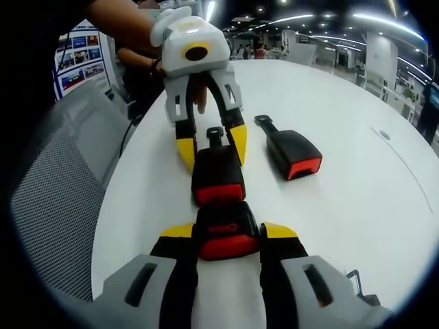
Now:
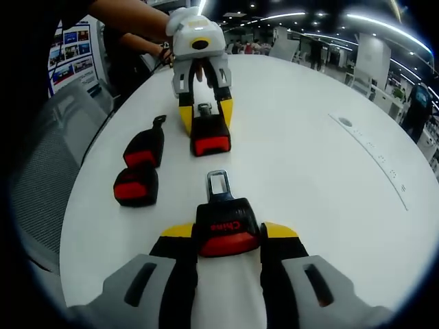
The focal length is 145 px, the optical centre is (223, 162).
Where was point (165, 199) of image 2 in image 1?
hidden
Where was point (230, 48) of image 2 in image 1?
[241, 53]
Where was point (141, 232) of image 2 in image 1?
[240, 282]
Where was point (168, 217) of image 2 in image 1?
hidden
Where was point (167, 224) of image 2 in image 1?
hidden
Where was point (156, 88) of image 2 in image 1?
hidden
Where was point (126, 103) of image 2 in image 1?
[152, 109]
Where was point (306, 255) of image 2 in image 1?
on the gripper
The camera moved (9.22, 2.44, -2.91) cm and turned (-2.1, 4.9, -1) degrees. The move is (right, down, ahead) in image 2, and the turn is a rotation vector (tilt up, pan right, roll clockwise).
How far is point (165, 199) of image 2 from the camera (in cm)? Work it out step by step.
Same point in image 1: hidden, so can't triangulate
Depth ≈ 15.4 cm
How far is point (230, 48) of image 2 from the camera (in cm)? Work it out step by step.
Same point in image 1: (241, 53)
Lens distortion: too large to triangulate
Depth ≈ 297.1 cm
